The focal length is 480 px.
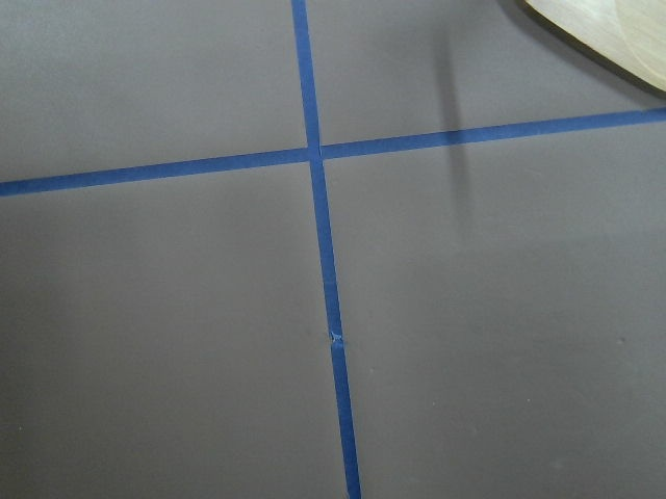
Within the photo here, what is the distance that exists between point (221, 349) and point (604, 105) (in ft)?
1.05

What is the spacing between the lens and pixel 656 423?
1.148 ft

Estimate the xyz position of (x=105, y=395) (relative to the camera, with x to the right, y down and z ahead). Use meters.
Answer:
(-0.163, 0.103, 0.346)

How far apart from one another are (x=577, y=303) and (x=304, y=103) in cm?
24.0

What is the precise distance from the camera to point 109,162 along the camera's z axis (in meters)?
0.34

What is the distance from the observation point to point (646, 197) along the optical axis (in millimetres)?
343

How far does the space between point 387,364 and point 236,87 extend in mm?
223

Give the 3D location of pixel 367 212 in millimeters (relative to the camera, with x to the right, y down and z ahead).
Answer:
(24, -28, 343)

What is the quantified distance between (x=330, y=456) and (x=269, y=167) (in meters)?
0.21

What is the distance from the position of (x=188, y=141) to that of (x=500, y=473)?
32.6 centimetres

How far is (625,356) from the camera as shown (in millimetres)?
348

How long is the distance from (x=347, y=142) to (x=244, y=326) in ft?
0.49

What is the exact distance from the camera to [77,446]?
34.7 cm

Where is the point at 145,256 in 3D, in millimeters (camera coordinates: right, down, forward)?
(-133, 3, 343)

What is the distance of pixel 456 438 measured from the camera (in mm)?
349

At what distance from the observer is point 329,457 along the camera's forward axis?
349 mm

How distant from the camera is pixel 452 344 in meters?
0.35

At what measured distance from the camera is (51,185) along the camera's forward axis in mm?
340
